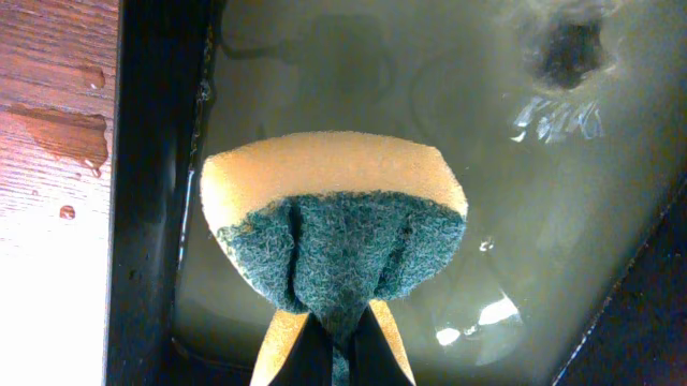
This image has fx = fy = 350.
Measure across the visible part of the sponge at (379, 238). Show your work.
Physical span ≈ 4.8 cm
Endpoints: (244, 279), (466, 213)
Apparent span = √((466 - 244)² + (279 - 213)²) = 232 px
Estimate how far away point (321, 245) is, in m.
0.070
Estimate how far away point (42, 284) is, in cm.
14.2
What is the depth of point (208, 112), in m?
0.116
